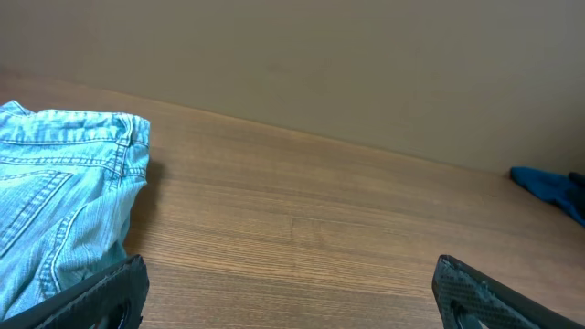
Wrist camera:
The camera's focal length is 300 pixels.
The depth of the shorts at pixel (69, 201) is 256 millimeters.
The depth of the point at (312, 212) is 410 millimeters.
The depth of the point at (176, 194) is 369 millimeters.
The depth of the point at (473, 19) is 526 millimeters.
